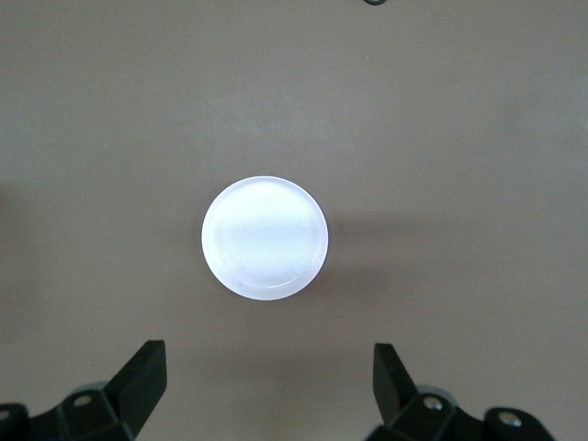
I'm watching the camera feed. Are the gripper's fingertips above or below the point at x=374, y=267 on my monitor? below
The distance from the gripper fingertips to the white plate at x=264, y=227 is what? roughly 376 millimeters
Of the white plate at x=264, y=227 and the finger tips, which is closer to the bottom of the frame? the finger tips
